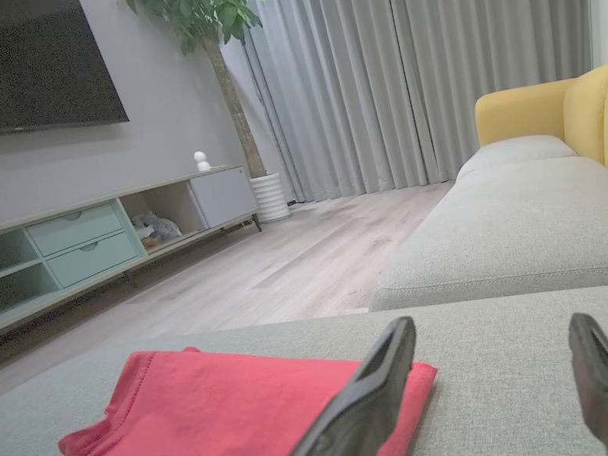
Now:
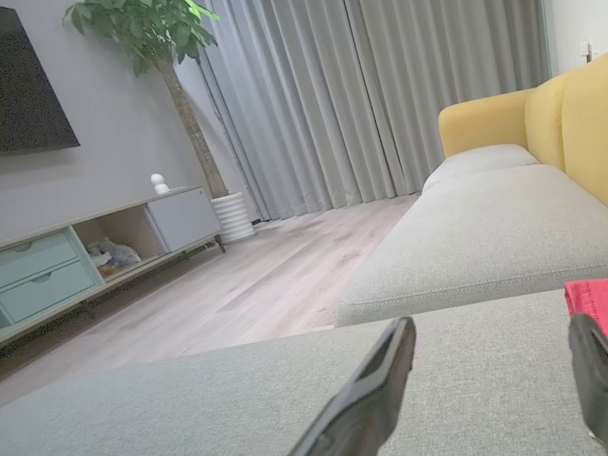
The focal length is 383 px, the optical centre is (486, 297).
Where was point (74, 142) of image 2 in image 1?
[123, 118]
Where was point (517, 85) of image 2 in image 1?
[557, 75]
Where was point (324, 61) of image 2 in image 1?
[364, 45]
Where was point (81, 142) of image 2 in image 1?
[130, 118]
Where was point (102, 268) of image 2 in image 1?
[145, 240]
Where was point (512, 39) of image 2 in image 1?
[554, 27]
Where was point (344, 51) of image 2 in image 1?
[384, 36]
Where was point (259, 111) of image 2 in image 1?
[299, 93]
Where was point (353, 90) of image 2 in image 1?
[391, 75]
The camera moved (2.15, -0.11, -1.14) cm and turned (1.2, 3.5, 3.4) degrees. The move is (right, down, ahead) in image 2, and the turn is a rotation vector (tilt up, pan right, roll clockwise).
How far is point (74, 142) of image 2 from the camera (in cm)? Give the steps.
In image 1: (123, 118)
Lens distortion: too large to triangulate
Estimated depth ~ 204.8 cm
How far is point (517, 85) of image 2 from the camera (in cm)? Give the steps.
In image 1: (557, 75)
Lens distortion: small
With the camera's turn undone = (557, 75) rotated by (-1.2, -3.5, -3.4) degrees = (520, 84)
Shift in x = 520 - 517 = 3 px, too small to triangulate
Estimated depth ~ 327.2 cm
